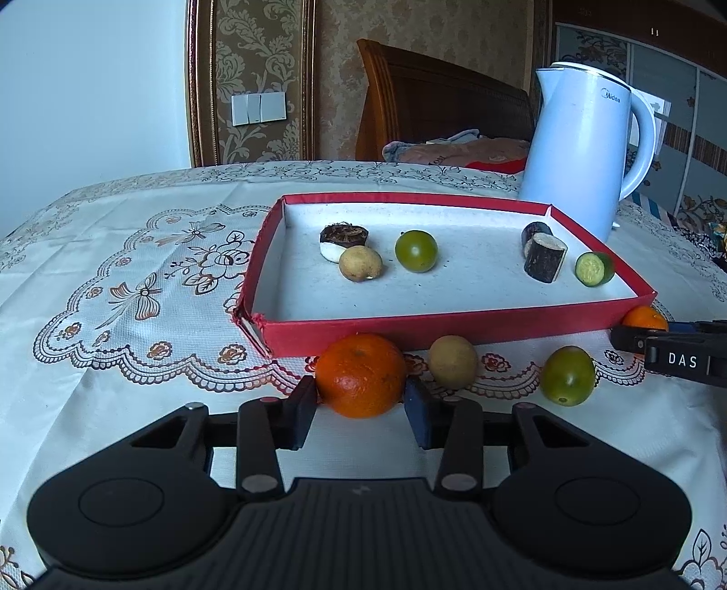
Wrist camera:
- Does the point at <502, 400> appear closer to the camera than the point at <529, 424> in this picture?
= no
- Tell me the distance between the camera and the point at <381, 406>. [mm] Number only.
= 146
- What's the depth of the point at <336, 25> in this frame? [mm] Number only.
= 892
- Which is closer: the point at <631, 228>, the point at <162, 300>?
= point at <162, 300>
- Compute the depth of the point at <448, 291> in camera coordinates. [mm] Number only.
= 255
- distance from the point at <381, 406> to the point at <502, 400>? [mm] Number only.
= 75
